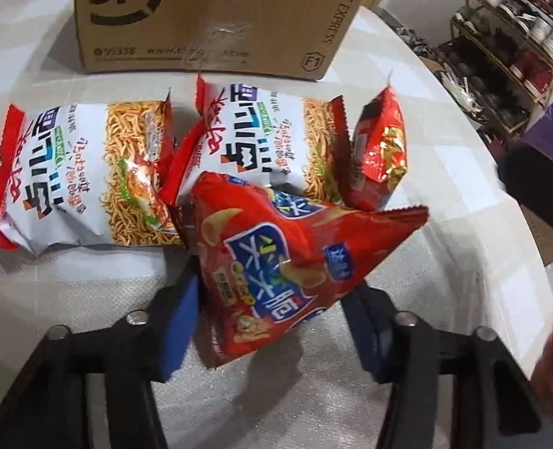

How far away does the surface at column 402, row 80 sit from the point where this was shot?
260 mm
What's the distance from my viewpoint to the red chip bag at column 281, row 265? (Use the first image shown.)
80 mm
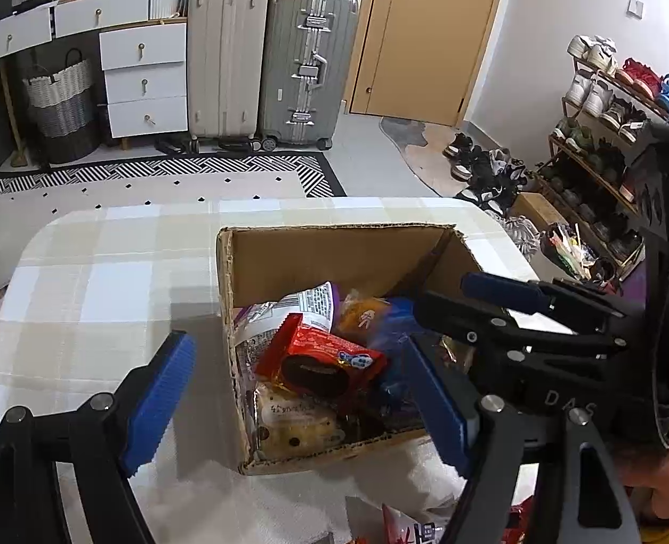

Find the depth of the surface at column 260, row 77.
1062 mm
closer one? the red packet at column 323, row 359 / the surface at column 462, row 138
The red packet at column 323, row 359
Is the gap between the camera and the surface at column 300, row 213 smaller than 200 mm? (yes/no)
No
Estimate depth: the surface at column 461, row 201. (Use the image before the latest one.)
199 mm
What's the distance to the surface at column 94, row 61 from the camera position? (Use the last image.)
853 mm
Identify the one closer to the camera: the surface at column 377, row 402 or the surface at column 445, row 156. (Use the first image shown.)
The surface at column 377, row 402
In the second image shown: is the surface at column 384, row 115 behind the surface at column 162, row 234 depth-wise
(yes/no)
Yes
